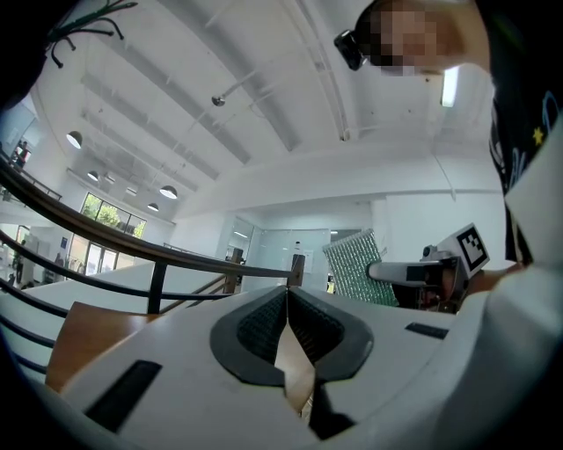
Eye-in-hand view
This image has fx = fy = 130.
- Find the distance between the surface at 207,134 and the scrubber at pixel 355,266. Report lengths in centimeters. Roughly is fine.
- From the surface at 207,134 to the scrubber at pixel 355,266 it is 424 cm.
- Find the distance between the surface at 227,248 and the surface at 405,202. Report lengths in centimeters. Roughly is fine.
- From the surface at 227,248 to the surface at 405,202 it is 430 cm.
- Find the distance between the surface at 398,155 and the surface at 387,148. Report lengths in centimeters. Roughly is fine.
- From the surface at 398,155 to the surface at 387,148 it is 26 cm.
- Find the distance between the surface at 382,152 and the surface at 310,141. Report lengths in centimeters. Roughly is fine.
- From the surface at 382,152 to the surface at 310,141 it is 160 cm.
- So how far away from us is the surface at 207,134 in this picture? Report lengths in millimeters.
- In camera coordinates, the surface at 207,134 has a depth of 2858 mm.
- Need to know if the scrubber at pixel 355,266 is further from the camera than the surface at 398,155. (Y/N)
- N
